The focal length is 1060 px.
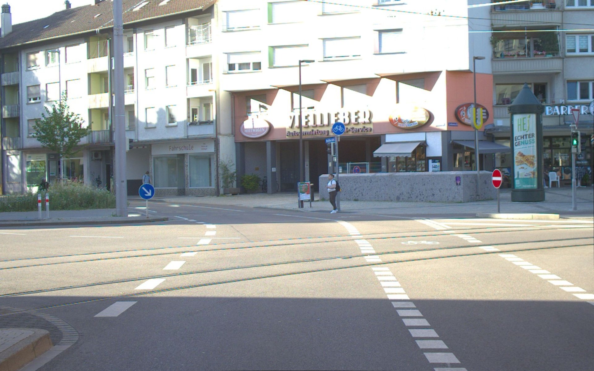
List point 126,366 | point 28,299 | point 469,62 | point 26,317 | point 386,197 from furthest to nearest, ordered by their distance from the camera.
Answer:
point 469,62 > point 386,197 > point 28,299 > point 26,317 > point 126,366

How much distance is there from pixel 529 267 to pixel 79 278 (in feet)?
22.4

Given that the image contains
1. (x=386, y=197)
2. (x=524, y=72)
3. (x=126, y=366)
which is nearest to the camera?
(x=126, y=366)

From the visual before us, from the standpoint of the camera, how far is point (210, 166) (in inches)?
2919

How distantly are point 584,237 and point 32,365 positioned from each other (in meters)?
16.4

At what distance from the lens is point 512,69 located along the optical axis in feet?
204

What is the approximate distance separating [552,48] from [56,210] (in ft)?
111

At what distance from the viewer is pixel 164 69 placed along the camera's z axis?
76718 millimetres

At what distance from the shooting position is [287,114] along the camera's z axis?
6922 cm

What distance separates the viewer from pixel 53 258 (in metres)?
19.3

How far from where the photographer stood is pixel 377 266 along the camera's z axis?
16.8 meters

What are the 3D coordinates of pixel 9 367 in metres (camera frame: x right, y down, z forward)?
(-2.12, 1.37, 7.87)

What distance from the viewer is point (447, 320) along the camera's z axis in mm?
10979

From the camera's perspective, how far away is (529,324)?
10.8 metres

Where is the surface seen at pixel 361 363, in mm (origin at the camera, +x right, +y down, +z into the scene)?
(538, 1467, 8630)

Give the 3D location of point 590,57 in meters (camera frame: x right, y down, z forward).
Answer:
(17.51, -7.30, 62.83)

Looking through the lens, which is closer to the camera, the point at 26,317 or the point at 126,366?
the point at 126,366

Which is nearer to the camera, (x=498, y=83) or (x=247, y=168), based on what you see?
(x=498, y=83)

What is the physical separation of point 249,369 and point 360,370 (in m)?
0.87

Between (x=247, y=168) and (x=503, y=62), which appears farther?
(x=247, y=168)

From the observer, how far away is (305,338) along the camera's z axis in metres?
9.85

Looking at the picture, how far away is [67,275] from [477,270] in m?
6.13

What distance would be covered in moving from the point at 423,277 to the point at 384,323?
14.4ft
